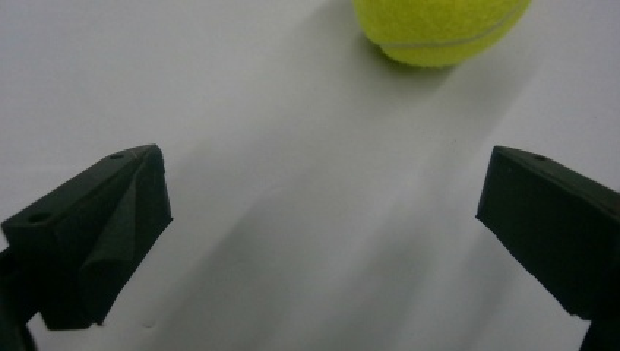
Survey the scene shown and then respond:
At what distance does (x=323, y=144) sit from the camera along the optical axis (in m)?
0.13

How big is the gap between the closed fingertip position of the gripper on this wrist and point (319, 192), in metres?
0.02

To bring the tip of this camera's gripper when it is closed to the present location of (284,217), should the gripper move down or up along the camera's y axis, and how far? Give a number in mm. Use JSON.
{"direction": "down", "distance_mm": 20}

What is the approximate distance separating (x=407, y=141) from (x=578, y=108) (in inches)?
3.20

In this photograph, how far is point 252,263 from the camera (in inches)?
4.41

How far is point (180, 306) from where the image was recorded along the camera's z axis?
106 millimetres

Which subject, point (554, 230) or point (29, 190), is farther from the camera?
point (29, 190)

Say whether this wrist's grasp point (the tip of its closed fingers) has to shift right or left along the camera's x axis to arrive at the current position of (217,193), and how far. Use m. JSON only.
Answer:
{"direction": "left", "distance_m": 0.040}

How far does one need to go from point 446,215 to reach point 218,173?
0.294ft

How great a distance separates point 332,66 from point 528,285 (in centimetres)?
11.7

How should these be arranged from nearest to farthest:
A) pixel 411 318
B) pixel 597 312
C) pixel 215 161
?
pixel 597 312 → pixel 411 318 → pixel 215 161

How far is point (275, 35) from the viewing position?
0.504ft

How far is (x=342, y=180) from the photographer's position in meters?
0.12

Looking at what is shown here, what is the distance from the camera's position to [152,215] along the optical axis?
0.262 feet

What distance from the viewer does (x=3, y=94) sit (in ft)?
0.45

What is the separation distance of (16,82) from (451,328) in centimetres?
20.2

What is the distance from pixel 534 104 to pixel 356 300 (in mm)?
118

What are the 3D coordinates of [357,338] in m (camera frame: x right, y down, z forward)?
(0.015, 0.053, 0.104)

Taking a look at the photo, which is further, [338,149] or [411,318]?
[338,149]

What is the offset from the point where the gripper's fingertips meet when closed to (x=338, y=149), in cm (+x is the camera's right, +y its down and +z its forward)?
(0.7, -0.6, 2.3)

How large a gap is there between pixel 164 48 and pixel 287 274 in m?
0.12

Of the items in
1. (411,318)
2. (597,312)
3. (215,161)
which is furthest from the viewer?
(215,161)

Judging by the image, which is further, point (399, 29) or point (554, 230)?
point (399, 29)

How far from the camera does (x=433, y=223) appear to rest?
0.391 feet

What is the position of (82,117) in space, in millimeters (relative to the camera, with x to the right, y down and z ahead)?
(-97, -25, 134)

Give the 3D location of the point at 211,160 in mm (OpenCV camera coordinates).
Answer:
(-40, -6, 127)

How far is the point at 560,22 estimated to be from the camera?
161mm
